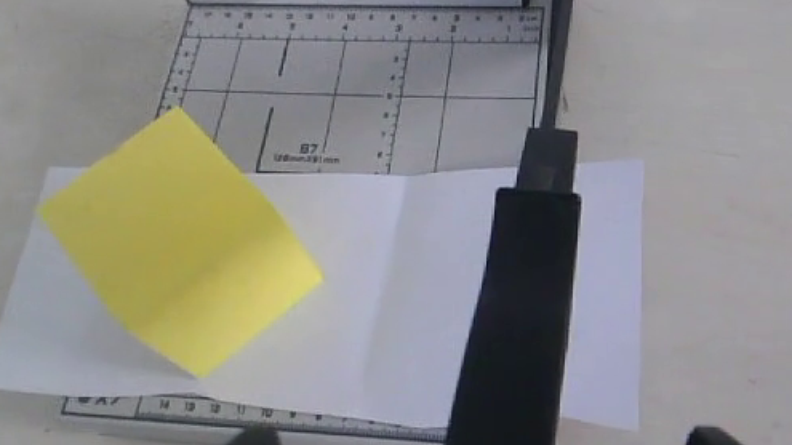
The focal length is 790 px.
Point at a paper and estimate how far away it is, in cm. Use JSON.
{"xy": [183, 248], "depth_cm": 25.8}
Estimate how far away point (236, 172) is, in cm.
26.9
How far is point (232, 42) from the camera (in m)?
0.372
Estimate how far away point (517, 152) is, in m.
0.329
